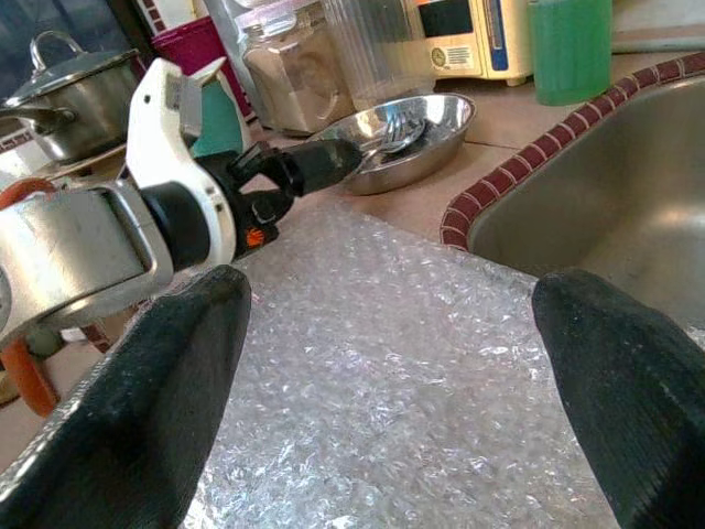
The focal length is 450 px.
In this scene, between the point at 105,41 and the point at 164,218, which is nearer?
the point at 164,218

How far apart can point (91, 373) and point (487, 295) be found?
6.33 inches

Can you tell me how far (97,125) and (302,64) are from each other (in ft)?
0.82

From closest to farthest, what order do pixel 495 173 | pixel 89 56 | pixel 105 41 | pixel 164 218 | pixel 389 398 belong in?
pixel 389 398 < pixel 164 218 < pixel 495 173 < pixel 89 56 < pixel 105 41

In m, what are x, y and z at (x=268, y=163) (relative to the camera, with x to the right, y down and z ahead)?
(-0.051, -0.058, 0.269)

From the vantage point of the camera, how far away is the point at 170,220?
21.7cm

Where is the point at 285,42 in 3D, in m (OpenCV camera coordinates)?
(-0.069, -0.224, 0.457)

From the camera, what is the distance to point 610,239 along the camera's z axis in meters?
0.41

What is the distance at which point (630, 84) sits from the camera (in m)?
0.38

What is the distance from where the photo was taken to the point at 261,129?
24.47 inches

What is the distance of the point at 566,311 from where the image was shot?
0.09 m

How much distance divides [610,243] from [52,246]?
1.401 feet

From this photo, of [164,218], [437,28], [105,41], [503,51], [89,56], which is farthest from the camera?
[105,41]

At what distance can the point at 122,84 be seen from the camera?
1.698 ft

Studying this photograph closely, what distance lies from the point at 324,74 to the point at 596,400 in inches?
18.33

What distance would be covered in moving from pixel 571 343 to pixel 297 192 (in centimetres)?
22.3

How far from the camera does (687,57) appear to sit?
0.38m

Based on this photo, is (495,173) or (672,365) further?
(495,173)

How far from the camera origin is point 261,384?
200 mm

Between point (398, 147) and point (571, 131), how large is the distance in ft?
0.47

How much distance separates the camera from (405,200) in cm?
33.1

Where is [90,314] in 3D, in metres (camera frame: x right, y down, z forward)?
(-0.116, 0.025, 0.195)

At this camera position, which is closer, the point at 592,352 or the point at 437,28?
the point at 592,352
